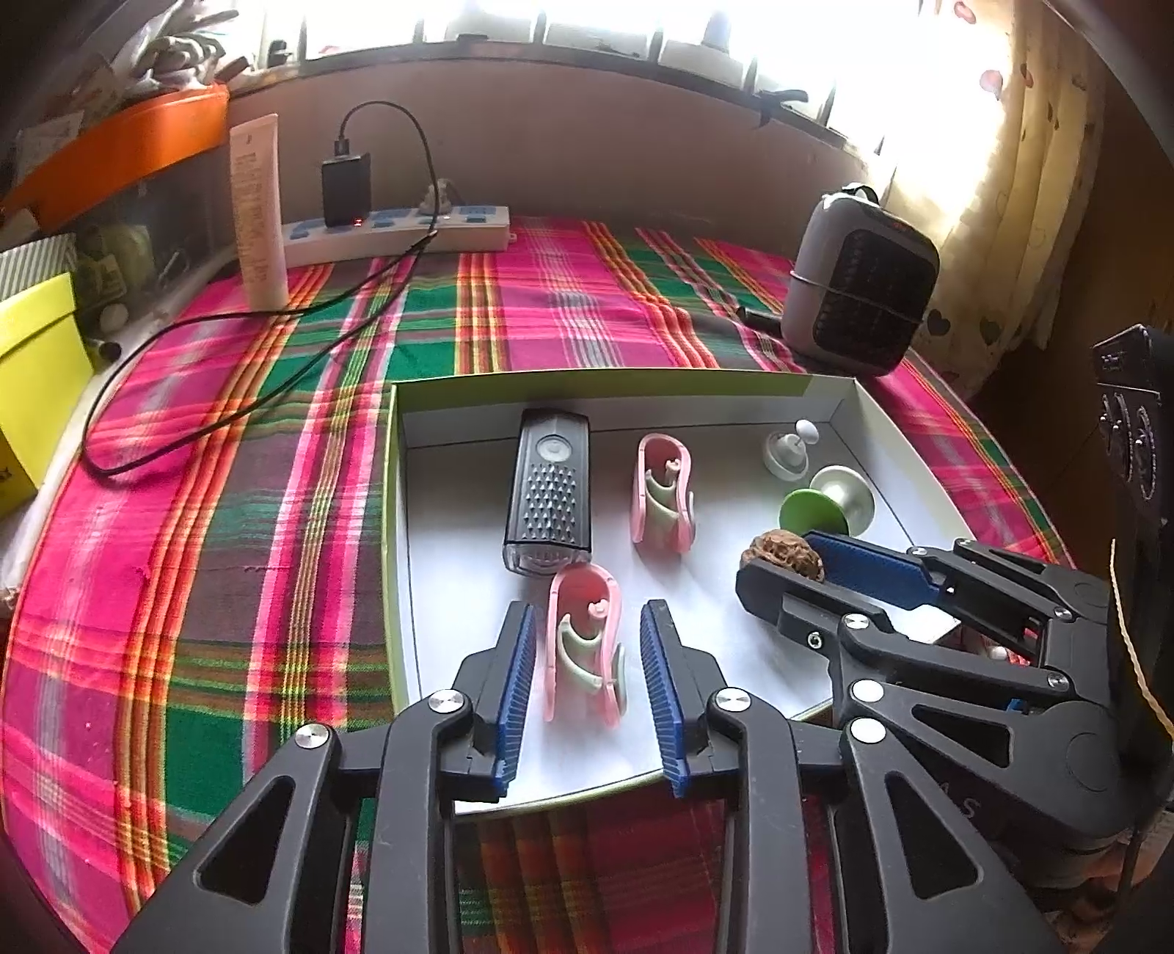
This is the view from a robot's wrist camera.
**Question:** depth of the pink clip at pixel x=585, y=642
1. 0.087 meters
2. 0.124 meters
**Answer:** 2. 0.124 meters

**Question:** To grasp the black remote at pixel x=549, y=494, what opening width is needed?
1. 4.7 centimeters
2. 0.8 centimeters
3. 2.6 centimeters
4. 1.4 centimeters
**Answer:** 3. 2.6 centimeters

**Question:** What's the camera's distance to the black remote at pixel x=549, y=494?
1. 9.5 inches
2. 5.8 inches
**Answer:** 2. 5.8 inches

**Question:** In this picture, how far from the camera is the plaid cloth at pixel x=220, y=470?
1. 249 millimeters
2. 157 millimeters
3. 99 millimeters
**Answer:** 2. 157 millimeters

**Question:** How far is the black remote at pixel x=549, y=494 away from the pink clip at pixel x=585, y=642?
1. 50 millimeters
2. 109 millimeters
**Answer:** 1. 50 millimeters

